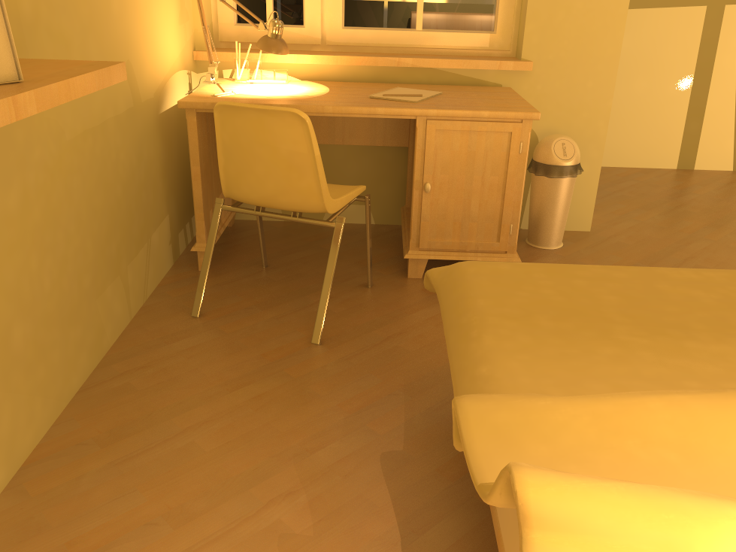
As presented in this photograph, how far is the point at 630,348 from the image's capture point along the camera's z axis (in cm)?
149

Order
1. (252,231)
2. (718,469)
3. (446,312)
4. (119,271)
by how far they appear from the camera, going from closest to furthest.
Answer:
(718,469) < (446,312) < (119,271) < (252,231)

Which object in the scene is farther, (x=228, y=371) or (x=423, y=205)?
(x=423, y=205)

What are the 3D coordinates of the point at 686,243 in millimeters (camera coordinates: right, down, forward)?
(1604, -165, 3349)

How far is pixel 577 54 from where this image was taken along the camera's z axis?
3126mm

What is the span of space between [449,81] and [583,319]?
1892mm

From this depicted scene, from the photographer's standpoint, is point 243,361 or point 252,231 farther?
point 252,231

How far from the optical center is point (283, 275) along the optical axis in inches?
112

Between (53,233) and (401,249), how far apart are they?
5.51 ft

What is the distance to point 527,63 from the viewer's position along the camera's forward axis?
310cm

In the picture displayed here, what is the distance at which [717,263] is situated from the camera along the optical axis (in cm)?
311

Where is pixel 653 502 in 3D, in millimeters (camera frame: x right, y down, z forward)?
(394, 312, 916)

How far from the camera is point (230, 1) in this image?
319 centimetres

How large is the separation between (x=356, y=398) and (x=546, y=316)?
678 mm

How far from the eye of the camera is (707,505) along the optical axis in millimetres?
911

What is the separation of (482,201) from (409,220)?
0.52 m

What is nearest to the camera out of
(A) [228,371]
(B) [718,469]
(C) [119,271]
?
(B) [718,469]

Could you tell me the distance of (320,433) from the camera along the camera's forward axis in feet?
6.12

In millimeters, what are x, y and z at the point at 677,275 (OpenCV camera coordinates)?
(873, -1, 1877)

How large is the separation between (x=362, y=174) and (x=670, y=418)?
2.41m

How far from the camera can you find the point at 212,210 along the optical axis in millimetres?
2914

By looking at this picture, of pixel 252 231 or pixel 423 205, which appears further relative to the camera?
pixel 252 231

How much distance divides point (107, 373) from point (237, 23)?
75.3 inches
